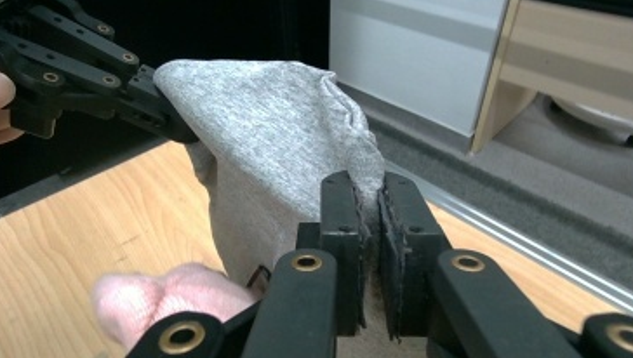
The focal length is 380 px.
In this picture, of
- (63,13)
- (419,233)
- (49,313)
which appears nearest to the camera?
(419,233)

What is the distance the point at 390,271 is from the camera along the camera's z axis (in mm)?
84

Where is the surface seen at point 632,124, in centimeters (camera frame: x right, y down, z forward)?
(120.5, -20.9, 138.3)

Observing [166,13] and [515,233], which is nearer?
[515,233]

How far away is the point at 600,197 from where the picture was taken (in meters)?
1.237

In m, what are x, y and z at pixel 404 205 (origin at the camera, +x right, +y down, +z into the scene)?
(0.020, 0.006, 0.087)

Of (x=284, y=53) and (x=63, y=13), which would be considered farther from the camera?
(x=284, y=53)

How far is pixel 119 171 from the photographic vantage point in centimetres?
52.9

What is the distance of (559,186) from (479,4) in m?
0.682

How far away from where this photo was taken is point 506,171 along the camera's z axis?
4.486 feet

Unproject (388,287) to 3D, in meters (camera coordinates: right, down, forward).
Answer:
(0.016, 0.025, 0.085)

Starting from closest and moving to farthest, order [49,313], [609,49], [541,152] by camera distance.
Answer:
1. [49,313]
2. [609,49]
3. [541,152]

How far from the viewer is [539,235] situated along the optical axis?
3.726 ft

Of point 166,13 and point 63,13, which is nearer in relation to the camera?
point 63,13

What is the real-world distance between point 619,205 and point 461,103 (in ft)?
2.042

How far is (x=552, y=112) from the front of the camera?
1644 mm

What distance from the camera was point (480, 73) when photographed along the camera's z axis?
1.271 metres

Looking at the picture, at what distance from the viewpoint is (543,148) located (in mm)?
1454

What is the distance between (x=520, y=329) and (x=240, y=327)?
0.144 ft

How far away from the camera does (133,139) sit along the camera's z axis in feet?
5.070

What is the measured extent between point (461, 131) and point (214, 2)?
1.026m

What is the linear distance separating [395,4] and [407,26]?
9.2 cm

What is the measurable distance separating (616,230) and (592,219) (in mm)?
69
